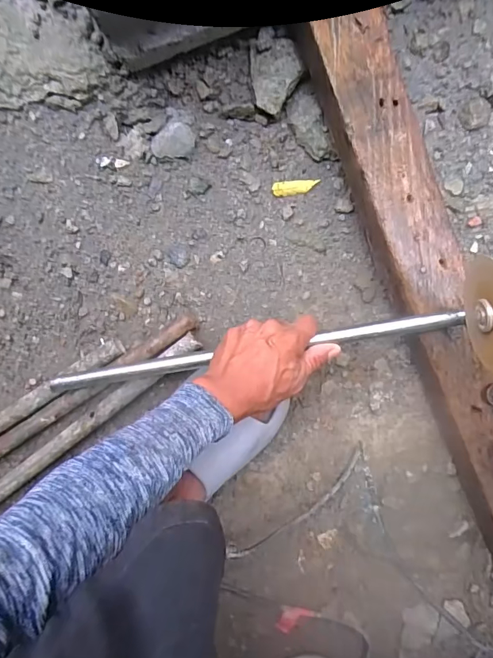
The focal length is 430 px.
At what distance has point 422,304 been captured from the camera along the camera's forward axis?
0.461 metres

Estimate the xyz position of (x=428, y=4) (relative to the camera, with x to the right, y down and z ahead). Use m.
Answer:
(0.206, -0.367, 0.484)

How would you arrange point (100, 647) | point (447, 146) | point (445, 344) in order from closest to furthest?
point (100, 647), point (445, 344), point (447, 146)

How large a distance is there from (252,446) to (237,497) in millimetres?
95

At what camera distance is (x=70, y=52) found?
470 millimetres

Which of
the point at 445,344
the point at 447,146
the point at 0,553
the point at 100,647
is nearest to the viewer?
the point at 100,647

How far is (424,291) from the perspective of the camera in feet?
1.511

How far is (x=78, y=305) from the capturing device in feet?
1.696

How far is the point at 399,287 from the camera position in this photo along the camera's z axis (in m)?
0.466

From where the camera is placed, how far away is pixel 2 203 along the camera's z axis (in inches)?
19.46

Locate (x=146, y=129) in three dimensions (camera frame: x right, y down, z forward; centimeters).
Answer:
(-11.7, -23.3, 50.1)

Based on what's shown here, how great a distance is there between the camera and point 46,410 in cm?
51.0

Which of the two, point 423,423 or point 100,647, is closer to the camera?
point 100,647

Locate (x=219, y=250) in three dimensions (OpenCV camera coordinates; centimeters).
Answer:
(-3.2, -9.5, 52.0)

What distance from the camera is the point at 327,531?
0.534 meters

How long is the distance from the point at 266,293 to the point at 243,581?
36.2 cm

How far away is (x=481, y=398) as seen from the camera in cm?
47.6

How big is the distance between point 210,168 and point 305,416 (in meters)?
0.320

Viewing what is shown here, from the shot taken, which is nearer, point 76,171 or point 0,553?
point 0,553

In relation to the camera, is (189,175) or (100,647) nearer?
(100,647)

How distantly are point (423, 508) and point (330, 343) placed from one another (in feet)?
0.808

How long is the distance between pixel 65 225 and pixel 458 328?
463 mm

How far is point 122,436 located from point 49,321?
0.239m
